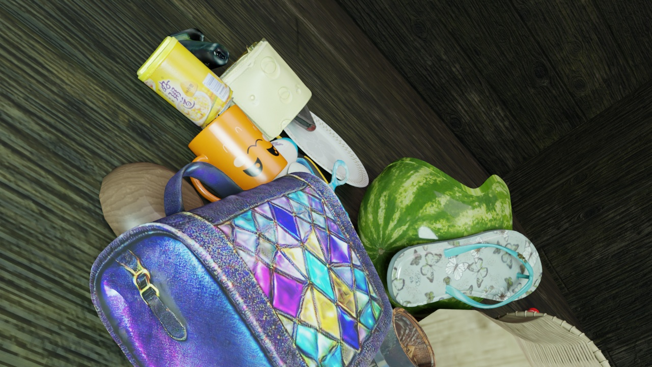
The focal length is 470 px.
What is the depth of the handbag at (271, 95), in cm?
70.5
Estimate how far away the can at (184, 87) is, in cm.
59.2
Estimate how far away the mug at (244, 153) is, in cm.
56.5
